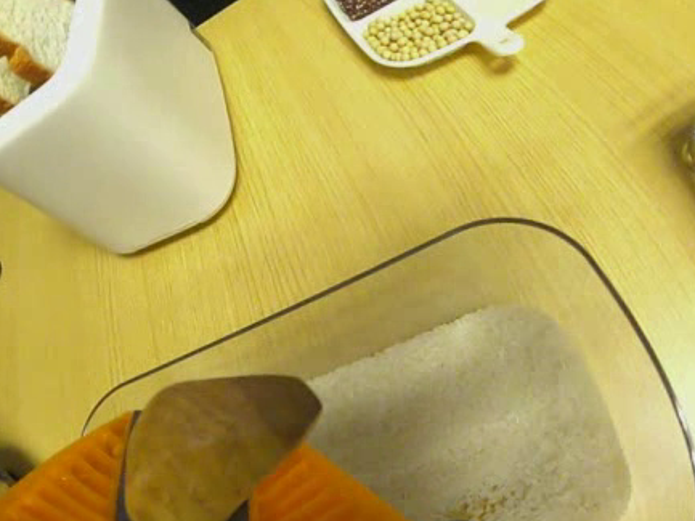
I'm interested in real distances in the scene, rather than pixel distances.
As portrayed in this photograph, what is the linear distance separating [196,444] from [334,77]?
1.081ft

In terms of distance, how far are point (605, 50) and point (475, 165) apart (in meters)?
0.13

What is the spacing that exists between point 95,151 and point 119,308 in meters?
0.15

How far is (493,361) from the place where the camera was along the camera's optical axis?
0.24 meters

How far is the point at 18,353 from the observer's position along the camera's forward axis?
37.5 cm

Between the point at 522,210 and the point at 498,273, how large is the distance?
42mm

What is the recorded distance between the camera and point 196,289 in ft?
1.11

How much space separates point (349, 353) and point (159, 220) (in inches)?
6.43

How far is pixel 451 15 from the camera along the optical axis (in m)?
0.33

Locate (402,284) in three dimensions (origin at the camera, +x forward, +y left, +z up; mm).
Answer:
(287, -31, -15)

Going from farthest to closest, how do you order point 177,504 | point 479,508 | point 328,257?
point 328,257 > point 479,508 > point 177,504

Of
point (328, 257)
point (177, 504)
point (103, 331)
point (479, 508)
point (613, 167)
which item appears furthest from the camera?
point (103, 331)

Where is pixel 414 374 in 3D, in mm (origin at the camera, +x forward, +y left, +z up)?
(255, -37, -64)

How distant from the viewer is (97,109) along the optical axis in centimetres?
23.3

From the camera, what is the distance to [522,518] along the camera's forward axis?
206 mm

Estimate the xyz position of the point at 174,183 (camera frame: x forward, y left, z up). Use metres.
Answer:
(0.303, 0.107, 0.054)

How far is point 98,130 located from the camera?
0.796ft

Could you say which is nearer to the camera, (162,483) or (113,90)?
(162,483)

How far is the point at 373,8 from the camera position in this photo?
0.36 meters

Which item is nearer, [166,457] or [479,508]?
[166,457]

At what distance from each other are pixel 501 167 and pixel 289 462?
0.752 feet

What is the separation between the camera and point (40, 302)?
391 mm

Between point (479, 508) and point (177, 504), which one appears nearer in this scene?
point (177, 504)
